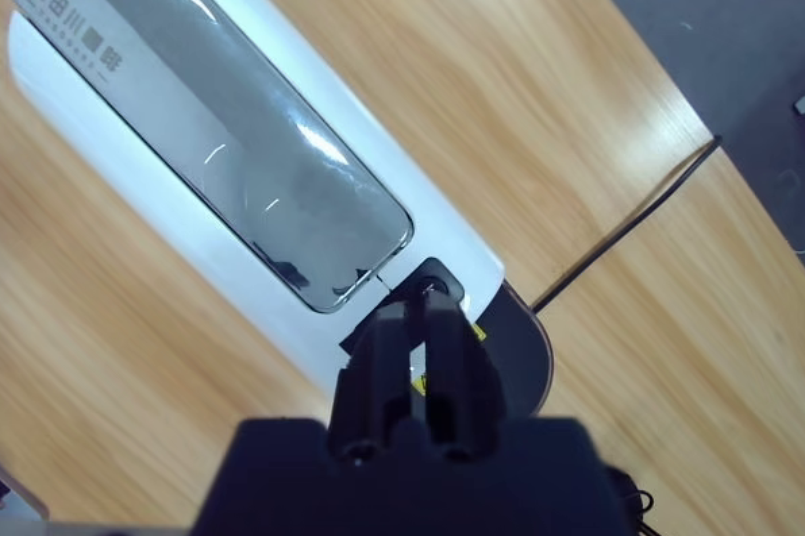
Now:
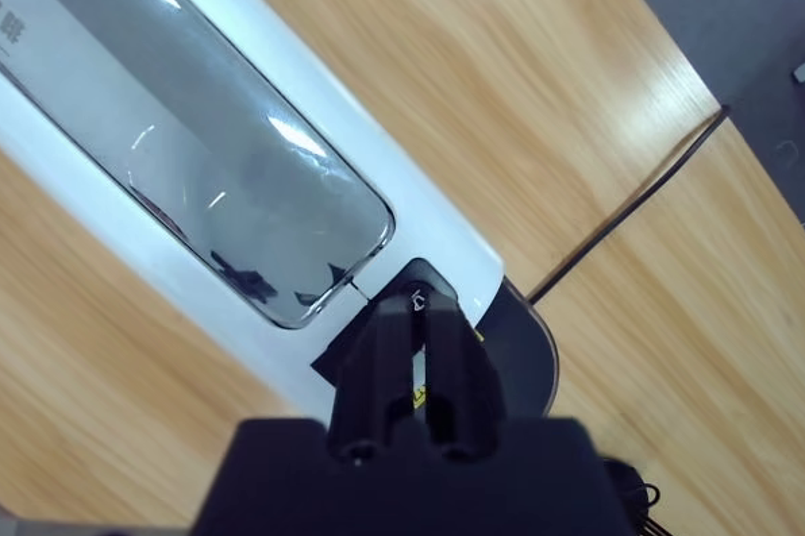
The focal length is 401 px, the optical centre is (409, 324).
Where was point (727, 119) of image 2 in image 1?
[719, 148]
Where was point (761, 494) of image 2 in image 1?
[754, 508]
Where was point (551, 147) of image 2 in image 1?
[553, 171]
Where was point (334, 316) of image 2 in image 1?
[360, 303]
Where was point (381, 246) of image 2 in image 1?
[402, 247]
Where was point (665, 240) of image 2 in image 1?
[659, 259]
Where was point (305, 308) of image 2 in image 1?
[336, 296]
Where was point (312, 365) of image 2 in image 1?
[340, 344]
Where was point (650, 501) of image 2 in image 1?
[644, 507]
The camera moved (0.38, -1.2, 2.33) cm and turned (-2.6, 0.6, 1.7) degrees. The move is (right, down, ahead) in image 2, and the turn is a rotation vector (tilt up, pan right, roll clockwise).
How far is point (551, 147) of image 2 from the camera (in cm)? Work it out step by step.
Match in image 1: (553, 171)
Lens distortion: small
With the camera's turn undone = (553, 171) rotated by (2.6, -0.6, -1.7) degrees = (546, 146)
Parallax in x = 546 - 551 = -5 px, too small to triangulate
Estimated depth ~ 35.0 cm
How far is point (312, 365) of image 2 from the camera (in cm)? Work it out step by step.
Match in image 1: (340, 344)
Lens distortion: small
With the camera's turn undone = (340, 344) rotated by (2.6, -0.6, -1.7) degrees = (336, 328)
Parallax in y = 328 - 365 = -37 px
Pixels from centre = 328 - 324 = 4 px
Depth = (focal length * move down - pixels from centre * move ahead) / parallax = (401 * (-1.2) - 4 * 2.33) / (-37) = (-481.2 - 9.32) / (-37) = -490.52 / (-37) = 13.3 cm
